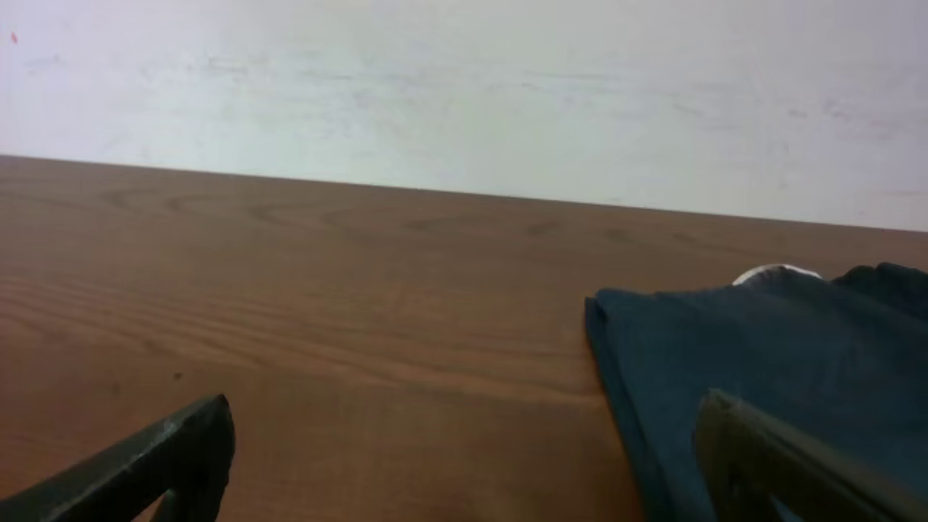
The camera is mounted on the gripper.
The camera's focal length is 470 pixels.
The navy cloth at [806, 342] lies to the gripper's right.
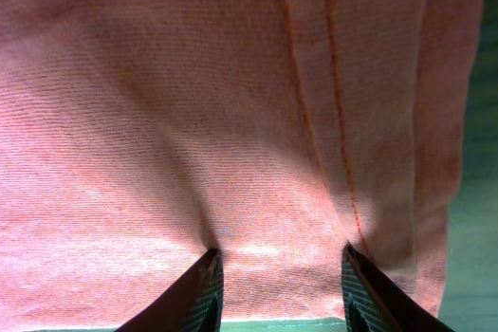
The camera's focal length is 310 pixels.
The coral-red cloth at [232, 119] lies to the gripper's left.
